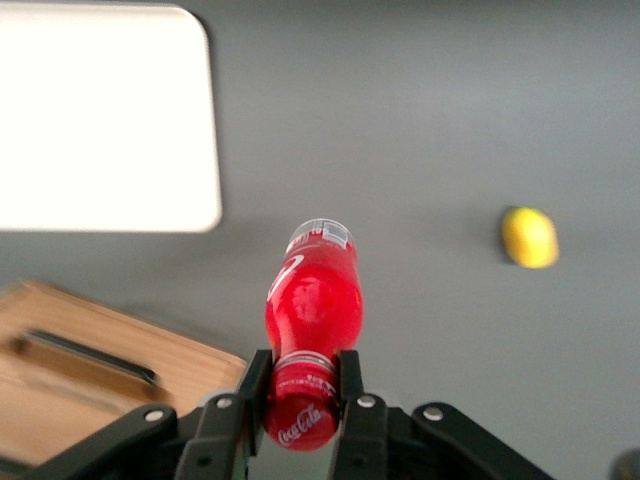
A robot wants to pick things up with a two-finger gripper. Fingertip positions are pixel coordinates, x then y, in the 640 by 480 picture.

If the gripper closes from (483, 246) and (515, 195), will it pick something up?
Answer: No

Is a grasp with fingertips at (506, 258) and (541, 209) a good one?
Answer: Yes

